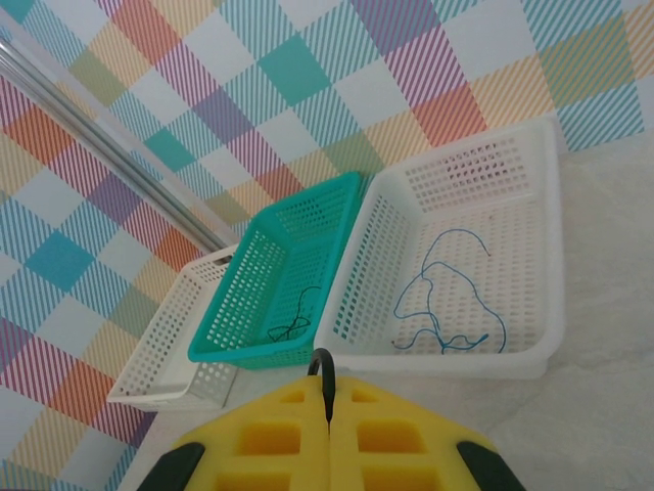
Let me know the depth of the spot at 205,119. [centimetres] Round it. It's 73 centimetres away.
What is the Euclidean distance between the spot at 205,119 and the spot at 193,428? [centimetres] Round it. It's about 54 centimetres.
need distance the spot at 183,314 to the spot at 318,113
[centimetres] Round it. approx 54 centimetres
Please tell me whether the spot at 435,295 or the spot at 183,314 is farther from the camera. The more distant is the spot at 183,314.
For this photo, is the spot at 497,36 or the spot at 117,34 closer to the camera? The spot at 497,36 is nearer the lens.
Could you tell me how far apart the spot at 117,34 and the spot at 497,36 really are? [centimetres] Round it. roughly 58 centimetres
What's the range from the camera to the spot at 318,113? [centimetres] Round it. About 65 centimetres from the camera.
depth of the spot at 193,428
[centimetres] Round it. About 67 centimetres.
